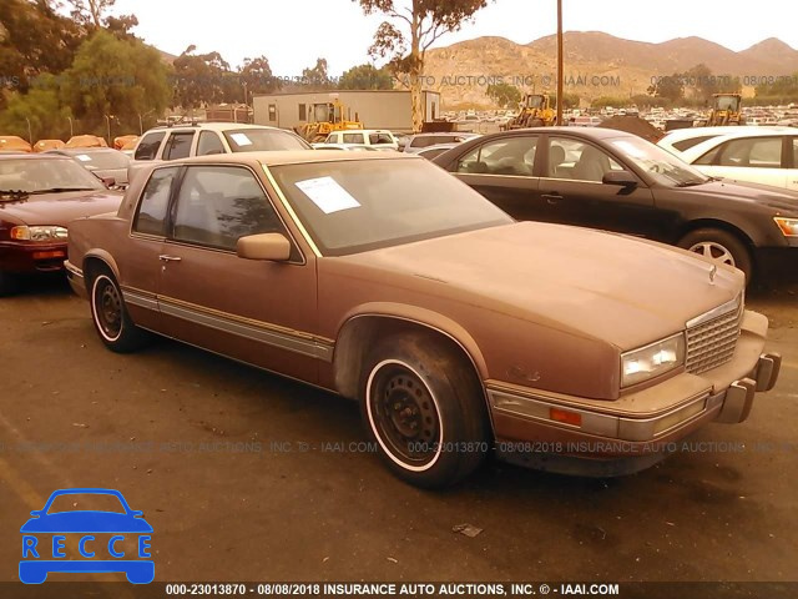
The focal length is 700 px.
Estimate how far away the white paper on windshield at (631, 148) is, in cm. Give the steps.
Opposite edges: (612, 143), (646, 155)
Physical size: about 35.7 cm
Size in pixels = sqrt((646 - 612)^2 + (155 - 143)^2) = 36 px
Depth = focal length * physical size / size in pixels = 700 * 35.7 / 36 = 694.2 cm
